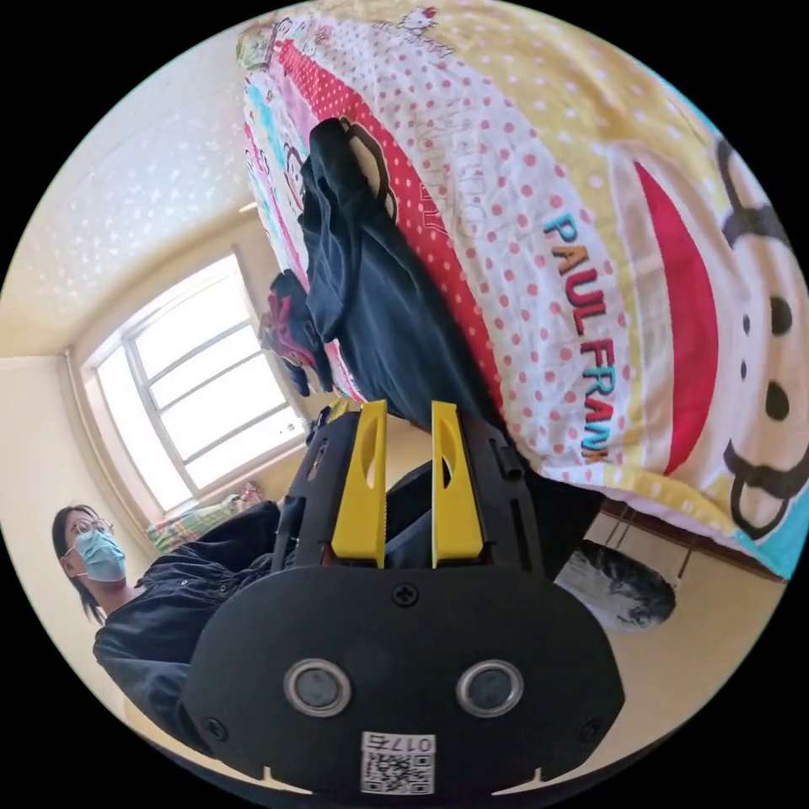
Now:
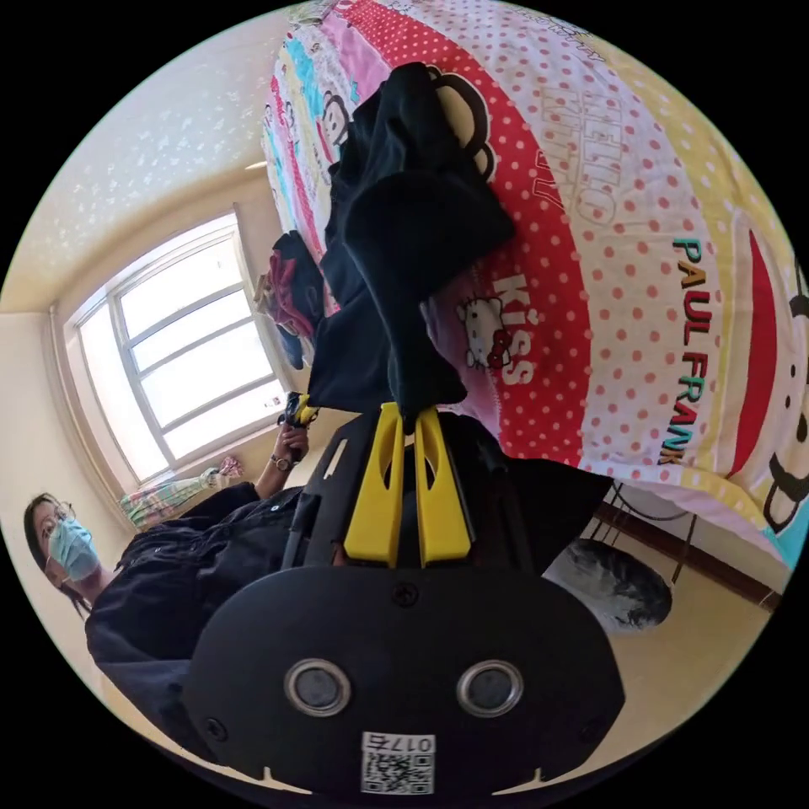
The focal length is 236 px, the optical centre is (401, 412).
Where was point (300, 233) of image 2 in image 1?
[293, 272]
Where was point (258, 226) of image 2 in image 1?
[257, 265]
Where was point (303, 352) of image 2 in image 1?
[309, 380]
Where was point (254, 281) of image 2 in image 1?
[259, 317]
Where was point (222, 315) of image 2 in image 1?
[232, 351]
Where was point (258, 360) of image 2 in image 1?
[270, 390]
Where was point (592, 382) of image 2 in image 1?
[504, 389]
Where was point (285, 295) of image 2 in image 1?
[284, 331]
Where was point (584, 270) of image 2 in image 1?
[472, 287]
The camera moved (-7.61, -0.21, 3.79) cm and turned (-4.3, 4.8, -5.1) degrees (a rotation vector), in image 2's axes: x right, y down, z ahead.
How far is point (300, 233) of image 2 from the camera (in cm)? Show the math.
In image 1: (293, 272)
Lens distortion: too large to triangulate
Depth ≈ 68.2 cm
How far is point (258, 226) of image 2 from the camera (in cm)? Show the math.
In image 1: (257, 265)
Lens distortion: too large to triangulate
Depth ≈ 110.1 cm
